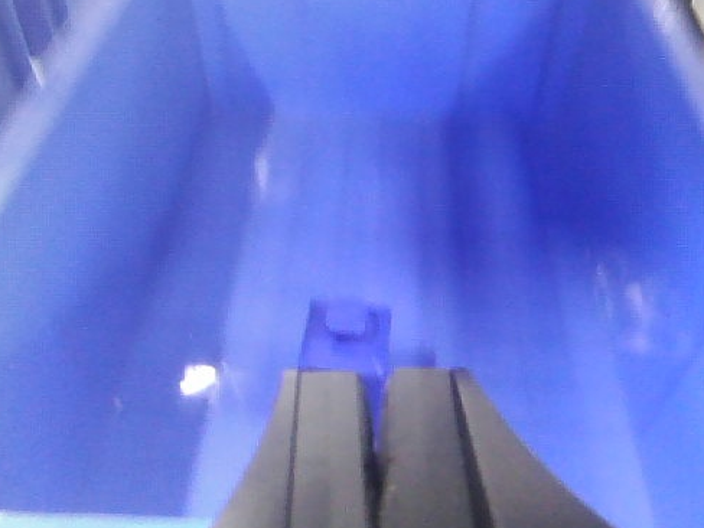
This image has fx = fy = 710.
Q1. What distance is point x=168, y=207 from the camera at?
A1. 50.8 cm

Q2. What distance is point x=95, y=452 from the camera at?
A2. 40.0 cm

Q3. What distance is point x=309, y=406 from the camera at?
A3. 10.1 cm

